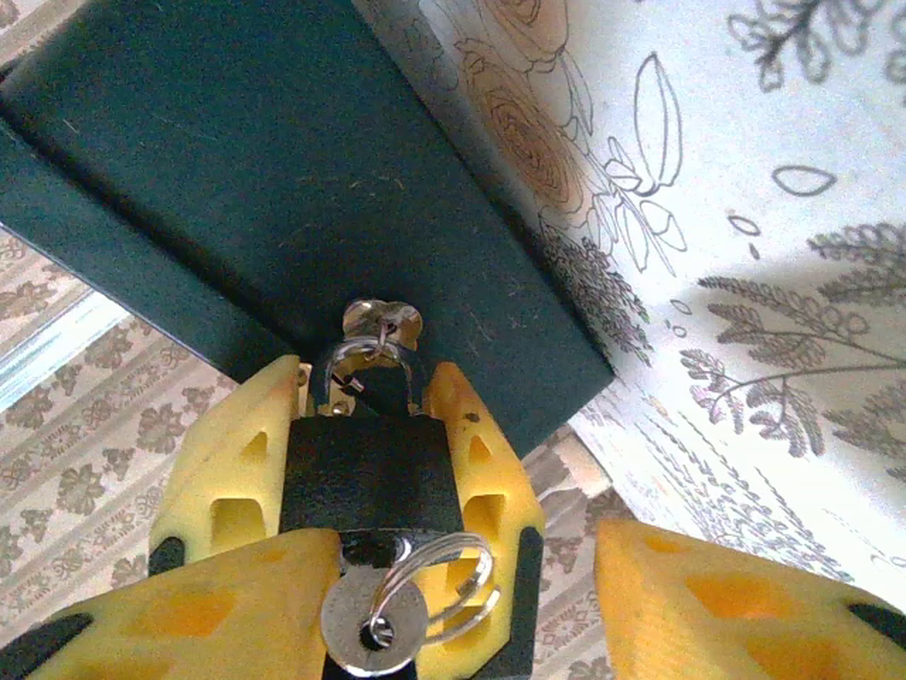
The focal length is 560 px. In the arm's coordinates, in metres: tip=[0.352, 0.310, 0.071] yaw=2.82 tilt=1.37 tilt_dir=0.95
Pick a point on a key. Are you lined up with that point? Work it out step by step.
Key: at (371, 621)
Where the gripper would land if it went straight down: (464, 550)
Error right in the image ≈ 0.000 m
Error up in the image ≈ 0.004 m
Image right, in the arm's axes = (cos(yaw), sin(yaw)) = (cos(2.82), sin(2.82)) = (-0.949, 0.316)
Image up, in the arm's axes = (-sin(yaw), cos(yaw)) = (-0.316, -0.949)
Move = error right · image right + error up · image up = 0.000 · (-0.949, 0.316) + 0.004 · (-0.316, -0.949) = (-0.001, -0.004) m
Target = tip + move = (0.352, 0.310) + (-0.001, -0.004) = (0.351, 0.306) m
Distance to move = √((-0.001)² + (-0.004)²) = 0.004 m
Lined up (within 0.02 m)? 0.004 < 0.02, so yes
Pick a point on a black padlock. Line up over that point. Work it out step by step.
Black padlock: at (371, 468)
Where the gripper would land if it went straight down: (464, 550)
Error right in the image ≈ -0.019 m
Error up in the image ≈ -0.009 m (measured in the arm's xy plane; from this camera angle, the point appears above the landing spot)
Image right, in the arm's axes = (cos(yaw), sin(yaw)) = (cos(2.82), sin(2.82)) = (-0.949, 0.316)
Image up, in the arm's axes = (-sin(yaw), cos(yaw)) = (-0.316, -0.949)
Move = error right · image right + error up · image up = -0.019 · (-0.949, 0.316) + (-0.009) · (-0.316, -0.949) = (0.021, 0.003) m
Target = tip + move = (0.352, 0.310) + (0.021, 0.003) = (0.373, 0.313) m
Distance to move = √(0.021² + 0.003²) = 0.021 m
Lined up before the move (within 0.02 m)? 0.021 ≥ 0.02, so no
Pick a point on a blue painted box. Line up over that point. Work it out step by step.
Blue painted box: at (283, 170)
Where the gripper would land if it went straight down: (464, 550)
Error right in the image ≈ -0.076 m
Error up in the image ≈ -0.022 m (measured in the arm's xy plane; from this camera angle, the point appears above the landing spot)
Image right, in the arm's axes = (cos(yaw), sin(yaw)) = (cos(2.82), sin(2.82)) = (-0.949, 0.316)
Image up, in the arm's axes = (-sin(yaw), cos(yaw)) = (-0.316, -0.949)
Move = error right · image right + error up · image up = -0.076 · (-0.949, 0.316) + (-0.022) · (-0.316, -0.949) = (0.079, -0.003) m
Target = tip + move = (0.352, 0.310) + (0.079, -0.003) = (0.431, 0.307) m
Distance to move = √(0.079² + (-0.003)²) = 0.079 m
Lined up before the move (within 0.02 m)? 0.079 ≥ 0.02, so no
